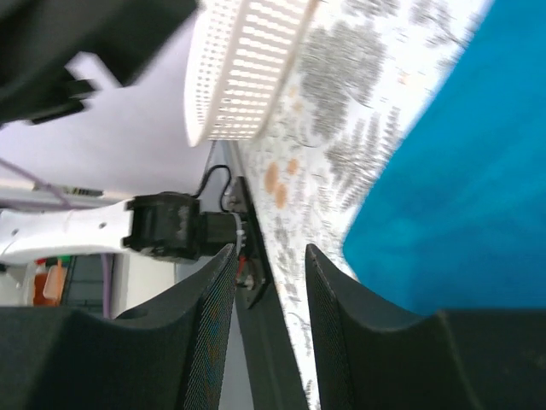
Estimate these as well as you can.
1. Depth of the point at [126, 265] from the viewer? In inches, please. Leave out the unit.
120.4
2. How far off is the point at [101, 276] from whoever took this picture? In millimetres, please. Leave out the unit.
3031
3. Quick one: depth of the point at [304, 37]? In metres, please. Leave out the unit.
0.378
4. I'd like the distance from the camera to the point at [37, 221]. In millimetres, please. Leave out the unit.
411
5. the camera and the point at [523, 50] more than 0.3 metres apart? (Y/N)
N.
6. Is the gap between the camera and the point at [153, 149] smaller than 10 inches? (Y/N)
N.
